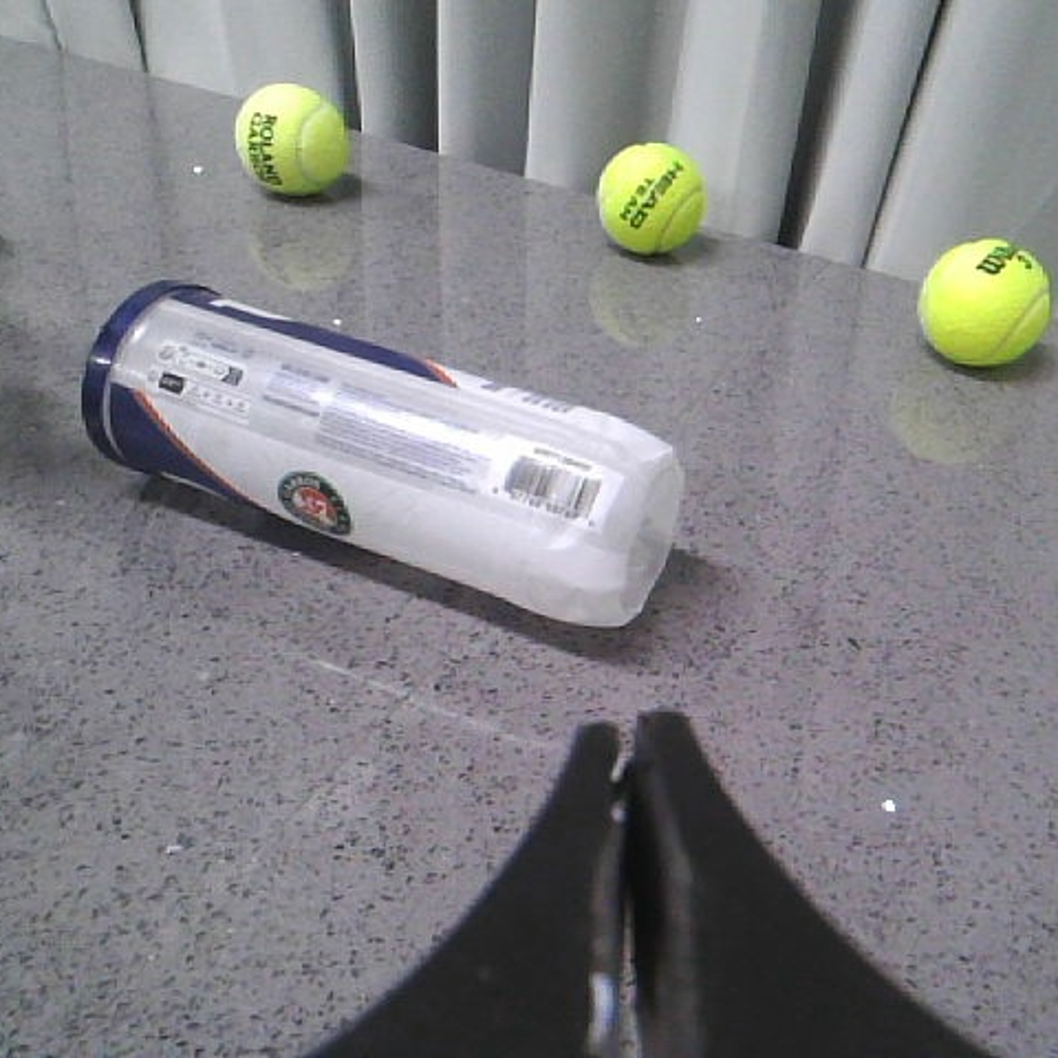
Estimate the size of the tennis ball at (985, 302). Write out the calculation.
Physical size ≈ 6.6 cm
Edge pixels: (985, 239), (985, 364)
Size in the image = 364 − 239 = 125 px
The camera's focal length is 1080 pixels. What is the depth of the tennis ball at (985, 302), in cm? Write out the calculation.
Depth = focal length × physical size / size in the image = 1080 × 6.6 / 125 = 57.0 cm
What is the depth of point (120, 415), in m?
0.399
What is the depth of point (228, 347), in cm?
39.4
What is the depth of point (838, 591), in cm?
42.7
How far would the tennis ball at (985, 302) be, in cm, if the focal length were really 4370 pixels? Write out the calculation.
Depth = focal length × physical size / size in the image = 4370 × 6.6 / 125 = 230.7 cm
